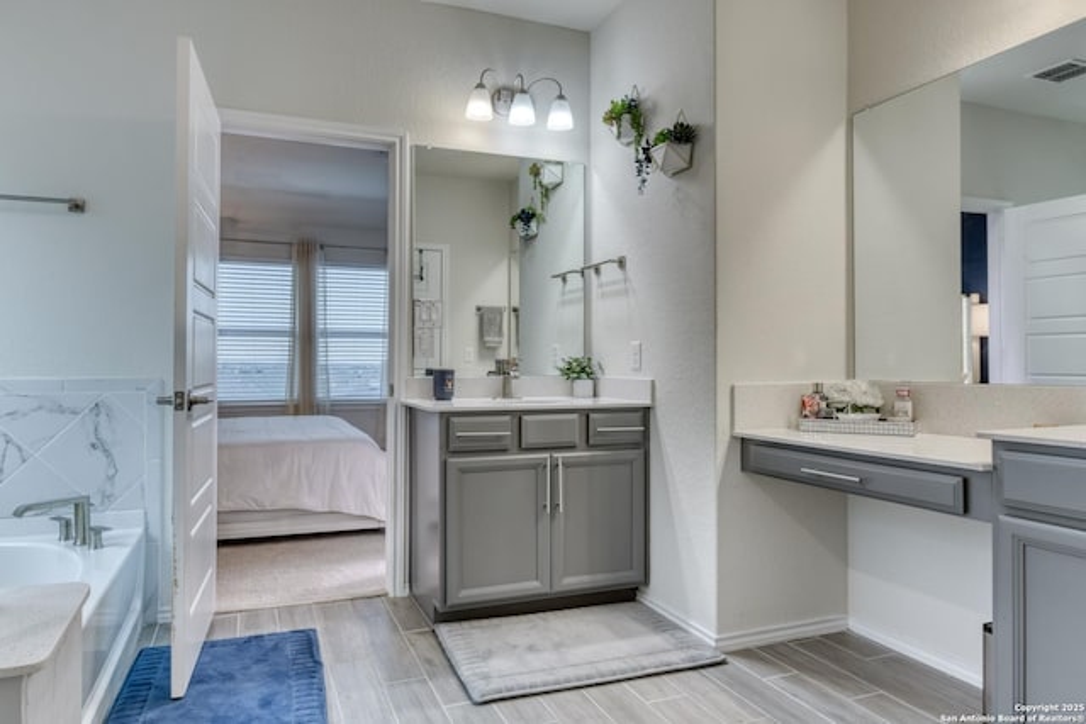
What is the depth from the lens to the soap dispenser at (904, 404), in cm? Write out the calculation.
Opposite edges: (903, 386), (903, 421)
Actual size parallel to the image plane ≈ 12.6 cm
Size in pixels = 421 - 386 = 35 px
Focal length ≈ 690 px
Distance from the camera = focal length · actual size / size in pixels = 690 · 12.6 / 35 = 248.4 cm
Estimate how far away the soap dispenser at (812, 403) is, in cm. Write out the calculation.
Opposite edges: (815, 382), (815, 419)
Actual size parallel to the image plane ≈ 14.2 cm
Size in pixels = 419 - 382 = 37 px
Distance from the camera = focal length · actual size / size in pixels = 690 · 14.2 / 37 = 264.8 cm
